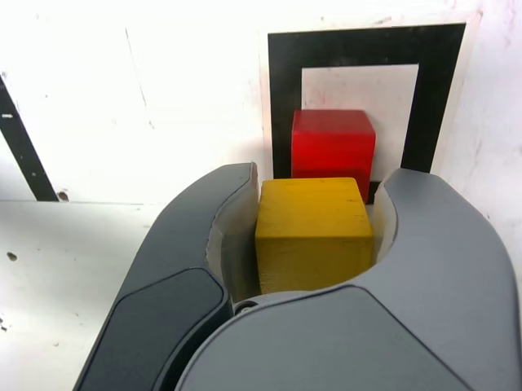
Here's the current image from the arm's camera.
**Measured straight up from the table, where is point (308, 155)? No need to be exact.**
approx. 4 cm

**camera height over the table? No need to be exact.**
approx. 19 cm

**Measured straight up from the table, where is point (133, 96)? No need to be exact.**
approx. 0 cm

